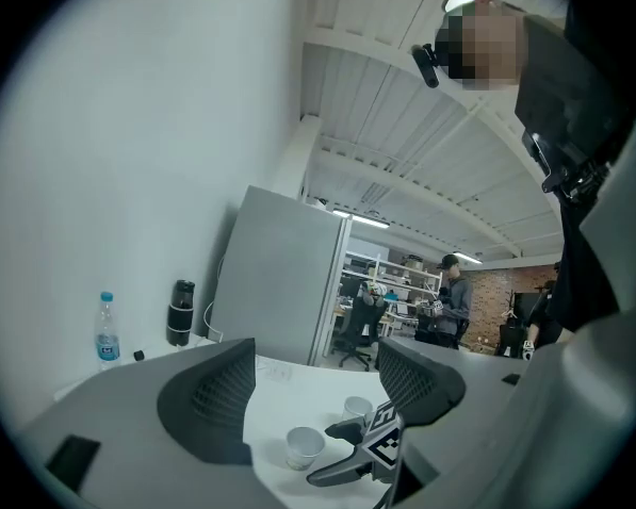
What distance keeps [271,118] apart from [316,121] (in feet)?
3.26

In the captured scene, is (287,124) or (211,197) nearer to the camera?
(211,197)

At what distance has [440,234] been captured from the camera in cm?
355.9

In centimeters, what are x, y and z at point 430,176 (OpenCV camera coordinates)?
(169.3, -119.5, 198.6)

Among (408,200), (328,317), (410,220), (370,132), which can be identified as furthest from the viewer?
(410,220)

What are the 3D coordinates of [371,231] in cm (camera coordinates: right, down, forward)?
(133.5, -58.0, 389.3)

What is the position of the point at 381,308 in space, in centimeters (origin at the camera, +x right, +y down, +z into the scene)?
(89.2, 75.4, 208.6)

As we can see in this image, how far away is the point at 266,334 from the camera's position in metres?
0.68

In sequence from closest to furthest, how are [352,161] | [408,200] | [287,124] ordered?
[287,124]
[352,161]
[408,200]

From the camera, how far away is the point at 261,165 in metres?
1.02

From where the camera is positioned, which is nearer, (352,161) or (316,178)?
(352,161)

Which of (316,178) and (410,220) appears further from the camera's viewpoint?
(410,220)

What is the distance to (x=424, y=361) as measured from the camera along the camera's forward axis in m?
0.05

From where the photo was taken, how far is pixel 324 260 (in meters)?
0.78

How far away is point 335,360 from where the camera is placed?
2.18m

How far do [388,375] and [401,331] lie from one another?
4619 mm

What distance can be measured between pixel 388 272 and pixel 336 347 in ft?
7.32

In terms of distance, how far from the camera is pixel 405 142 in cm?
161.8

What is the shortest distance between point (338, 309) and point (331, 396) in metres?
2.02

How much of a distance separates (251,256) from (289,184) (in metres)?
0.99

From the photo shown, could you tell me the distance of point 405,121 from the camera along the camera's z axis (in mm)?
1353

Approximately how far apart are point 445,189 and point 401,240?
192.1 centimetres

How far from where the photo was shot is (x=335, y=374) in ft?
2.00
